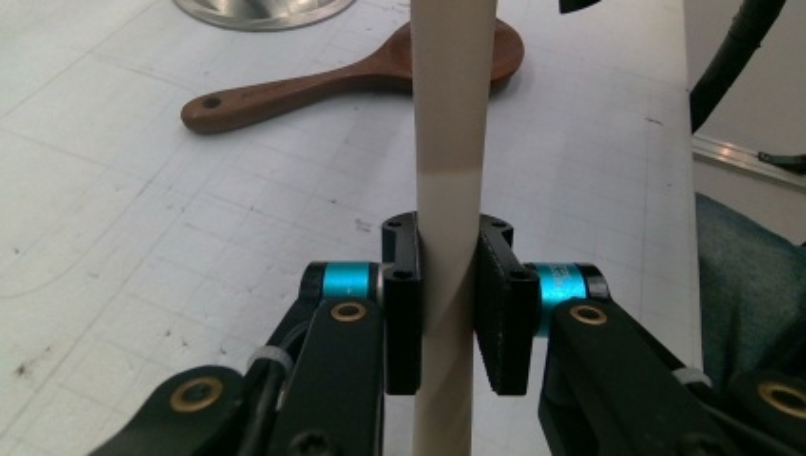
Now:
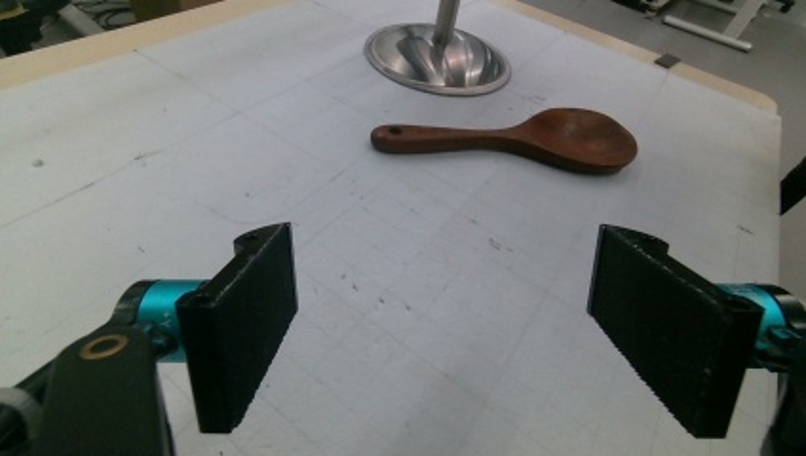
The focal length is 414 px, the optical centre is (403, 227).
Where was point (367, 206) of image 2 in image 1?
[191, 219]
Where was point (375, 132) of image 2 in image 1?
[186, 110]
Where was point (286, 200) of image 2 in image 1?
[76, 243]
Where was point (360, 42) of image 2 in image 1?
out of view
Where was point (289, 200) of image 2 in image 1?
[81, 241]
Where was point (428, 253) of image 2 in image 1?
[279, 264]
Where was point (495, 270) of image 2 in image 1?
hidden
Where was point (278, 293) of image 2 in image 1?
on the gripper
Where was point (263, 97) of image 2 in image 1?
[26, 94]
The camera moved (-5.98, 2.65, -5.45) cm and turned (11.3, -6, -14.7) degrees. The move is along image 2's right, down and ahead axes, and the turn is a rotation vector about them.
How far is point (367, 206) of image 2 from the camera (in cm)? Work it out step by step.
Match in image 1: (191, 219)
Lens distortion: small
With the camera's turn undone = (191, 219) rotated by (-11.3, 6, 14.7) degrees = (240, 253)
Disparity in x = 240 - 367 = -127 px
Pixels from centre = 240 - 403 = -163 px
Depth = (focal length · move right - pixels from centre · move ahead) / disparity = (414 · (-5.98) - (-163) · (-5.45)) / (-127) = (-2475.72 - 888.35) / (-127) = -3364.07 / (-127) = 26.5 cm
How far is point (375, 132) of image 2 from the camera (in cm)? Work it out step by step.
Match in image 1: (186, 110)
Lens distortion: small
With the camera's turn undone = (186, 110) rotated by (-11.3, 6, 14.7) degrees = (269, 156)
Disparity in x = 269 - 375 = -106 px
Pixels from centre = 269 - 403 = -134 px
Depth = (focal length · move right - pixels from centre · move ahead) / disparity = (414 · (-5.98) - (-134) · (-5.45)) / (-106) = (-2475.72 - 730.3) / (-106) = -3206.02 / (-106) = 30.2 cm
